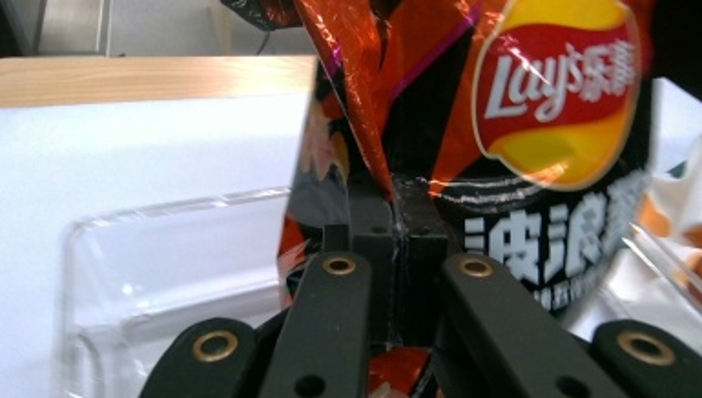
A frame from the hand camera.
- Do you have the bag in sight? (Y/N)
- Y
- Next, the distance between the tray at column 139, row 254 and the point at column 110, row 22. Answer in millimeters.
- 1833 millimetres
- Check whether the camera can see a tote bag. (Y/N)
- N
